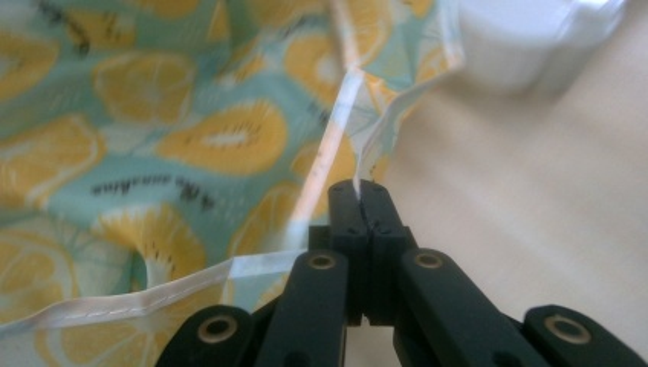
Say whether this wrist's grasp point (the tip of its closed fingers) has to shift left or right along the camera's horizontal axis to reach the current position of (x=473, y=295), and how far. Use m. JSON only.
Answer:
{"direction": "right", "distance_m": 0.018}

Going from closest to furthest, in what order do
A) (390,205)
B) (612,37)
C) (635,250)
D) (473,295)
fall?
(473,295)
(390,205)
(635,250)
(612,37)

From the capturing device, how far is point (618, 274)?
0.12 metres

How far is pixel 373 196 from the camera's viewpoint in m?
0.10

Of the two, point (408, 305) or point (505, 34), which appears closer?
point (408, 305)

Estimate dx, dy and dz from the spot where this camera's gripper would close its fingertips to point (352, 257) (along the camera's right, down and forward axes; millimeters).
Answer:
(-2, 11, -35)

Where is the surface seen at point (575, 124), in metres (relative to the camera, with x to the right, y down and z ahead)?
(0.112, -0.026, 0.146)

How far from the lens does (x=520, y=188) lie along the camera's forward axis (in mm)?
142

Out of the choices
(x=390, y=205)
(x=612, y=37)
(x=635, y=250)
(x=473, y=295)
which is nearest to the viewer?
(x=473, y=295)

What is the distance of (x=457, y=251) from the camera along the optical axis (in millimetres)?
138

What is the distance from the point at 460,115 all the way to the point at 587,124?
5.3 centimetres

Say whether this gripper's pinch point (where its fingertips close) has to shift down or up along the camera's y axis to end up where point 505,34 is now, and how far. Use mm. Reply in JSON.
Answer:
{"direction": "up", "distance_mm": 65}

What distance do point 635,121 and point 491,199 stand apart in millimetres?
70

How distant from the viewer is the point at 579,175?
139 mm

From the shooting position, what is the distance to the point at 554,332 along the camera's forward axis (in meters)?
0.05

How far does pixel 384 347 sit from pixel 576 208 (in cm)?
9.6

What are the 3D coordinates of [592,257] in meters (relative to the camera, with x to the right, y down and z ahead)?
(0.104, 0.029, 0.127)

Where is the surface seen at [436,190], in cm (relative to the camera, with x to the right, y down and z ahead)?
(5.1, 0.3, 14.9)

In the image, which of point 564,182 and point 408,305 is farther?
point 564,182

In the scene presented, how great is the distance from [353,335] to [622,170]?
0.425 feet

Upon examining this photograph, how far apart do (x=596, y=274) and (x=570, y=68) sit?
85mm

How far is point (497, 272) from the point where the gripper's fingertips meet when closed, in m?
0.07

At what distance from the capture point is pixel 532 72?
0.14 m

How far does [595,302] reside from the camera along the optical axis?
0.12 m

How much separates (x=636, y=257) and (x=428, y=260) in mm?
110

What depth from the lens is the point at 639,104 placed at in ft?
0.47

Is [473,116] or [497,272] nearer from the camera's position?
[497,272]
